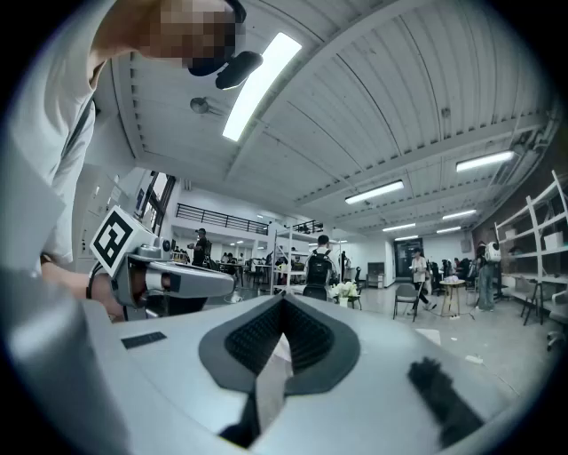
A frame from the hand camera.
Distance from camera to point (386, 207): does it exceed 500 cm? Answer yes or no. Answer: No
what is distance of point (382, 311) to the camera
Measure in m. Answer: ~2.573 m
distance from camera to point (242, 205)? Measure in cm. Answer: ~502.6 cm
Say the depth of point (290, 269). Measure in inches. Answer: ~111.5 in
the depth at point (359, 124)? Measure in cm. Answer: ~140.5 cm
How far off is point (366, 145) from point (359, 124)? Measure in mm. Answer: ~419 mm
